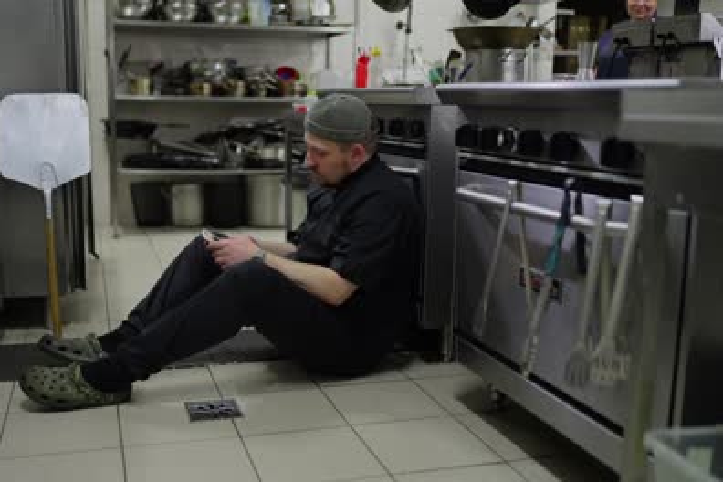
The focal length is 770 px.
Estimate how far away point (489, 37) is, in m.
2.430
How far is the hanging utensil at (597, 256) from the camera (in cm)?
152.1
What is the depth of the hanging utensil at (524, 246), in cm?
184.1
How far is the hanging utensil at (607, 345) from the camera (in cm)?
146.9
